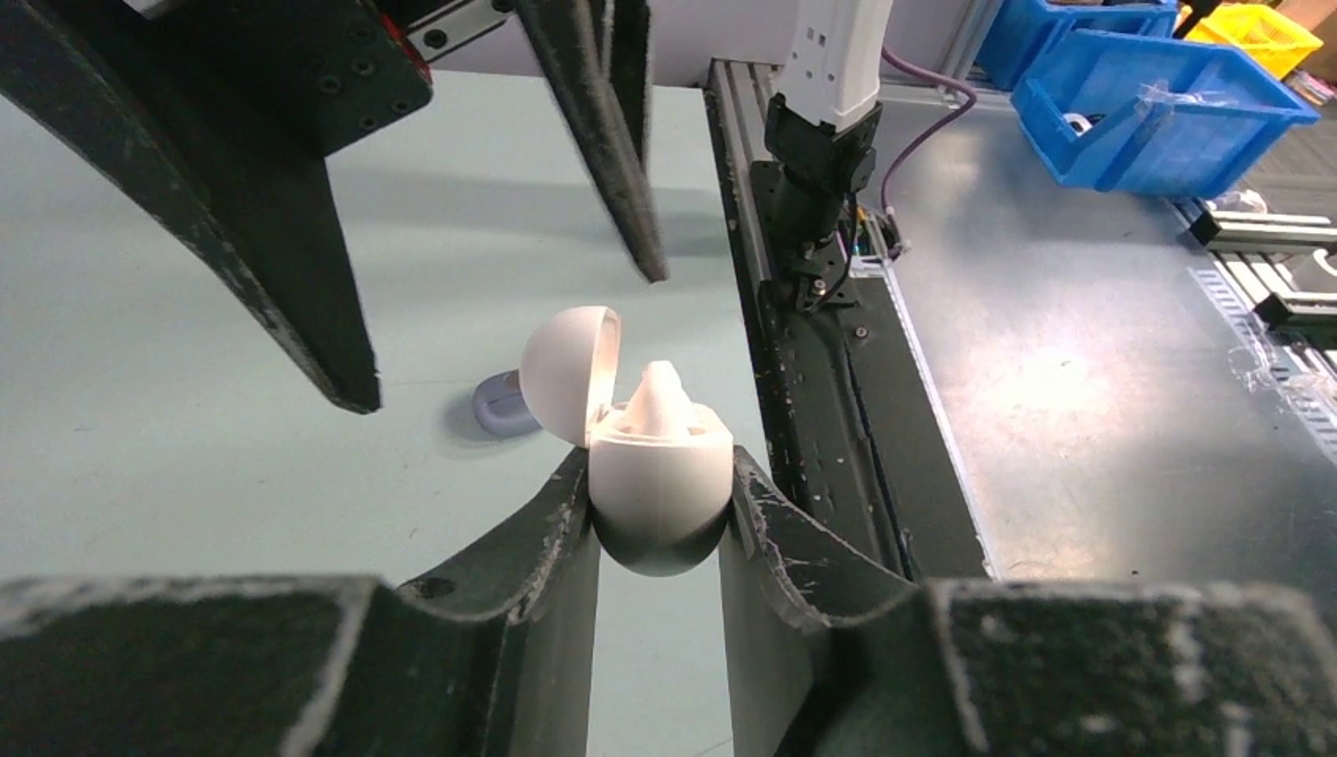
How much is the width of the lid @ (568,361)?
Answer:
I'd put it at 1.7cm.
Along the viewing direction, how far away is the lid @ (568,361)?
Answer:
That's 12.1cm.
